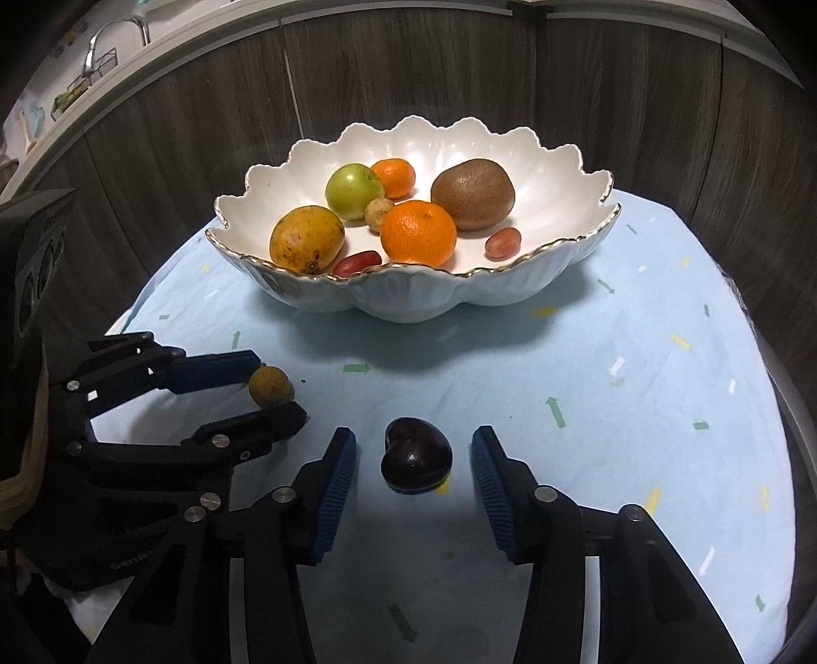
[request] Someone ordered these by distance from the lens, farthest first: the kiwi at (475, 190), then the dark glossy plum at (415, 464). Is that wrong or correct?
[reply] Correct.
[request] If you pan a magnifier upward starting at the photo's bottom edge, which of the dark glossy plum at (415, 464) or the kiwi at (475, 190) does it pass over first?
[reply] The dark glossy plum.
[request] If you guide a person facing the camera toward the scalloped white bowl at (560, 213) by clock directions, with 12 straight ahead, is it closer to 3 o'clock or 9 o'clock?
[reply] 9 o'clock.
